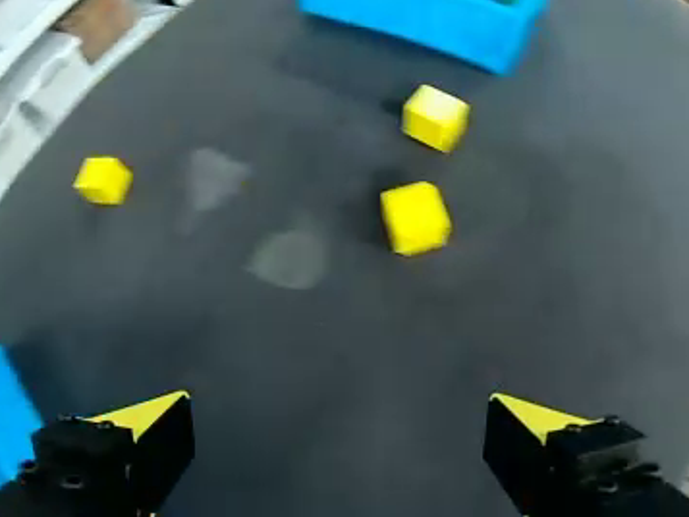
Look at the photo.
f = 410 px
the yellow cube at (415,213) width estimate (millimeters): 38
